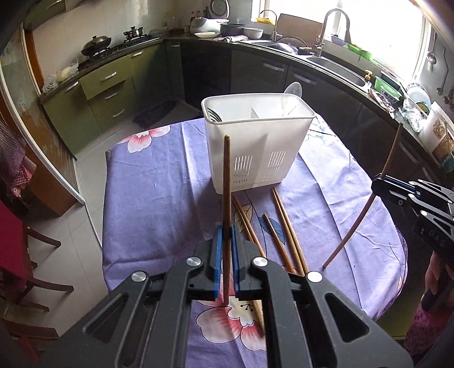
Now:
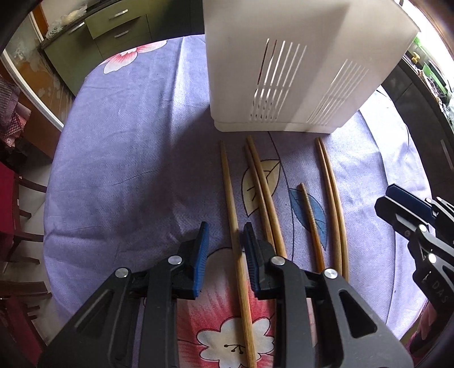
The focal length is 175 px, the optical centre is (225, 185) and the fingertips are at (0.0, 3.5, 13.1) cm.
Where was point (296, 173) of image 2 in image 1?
[261, 209]
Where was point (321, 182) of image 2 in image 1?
[276, 211]
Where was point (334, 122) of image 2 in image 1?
[279, 177]
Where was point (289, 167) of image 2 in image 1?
[257, 206]
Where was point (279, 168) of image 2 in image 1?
[252, 208]
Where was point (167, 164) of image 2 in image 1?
[195, 214]
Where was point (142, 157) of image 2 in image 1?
[179, 211]
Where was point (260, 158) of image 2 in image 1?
[241, 204]
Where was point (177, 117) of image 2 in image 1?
[195, 188]
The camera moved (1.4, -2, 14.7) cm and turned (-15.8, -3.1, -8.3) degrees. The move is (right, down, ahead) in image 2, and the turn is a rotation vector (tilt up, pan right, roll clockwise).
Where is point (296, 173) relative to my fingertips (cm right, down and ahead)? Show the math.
In image 1: (261, 209)
Lens distortion: too large to triangulate
Depth by eye ~ 14.6 cm
Right of the camera ~ 6.3 cm
Down from the camera ~ -1.0 cm
Offset = (right, down, depth) - fingertips = (6.3, -1.0, 14.6) - (0.0, 3.5, 13.1) = (6.3, -4.5, 1.5) cm
Between the fingers? no
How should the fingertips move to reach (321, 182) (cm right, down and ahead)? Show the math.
In image 1: (276, 211)
Lens distortion: too large to triangulate
Depth by eye ~ 14.5 cm
Right of the camera ~ 9.0 cm
Down from the camera ~ -0.3 cm
Offset = (right, down, depth) - fingertips = (9.0, -0.3, 14.5) - (0.0, 3.5, 13.1) = (9.0, -3.8, 1.4) cm
Between the fingers? no
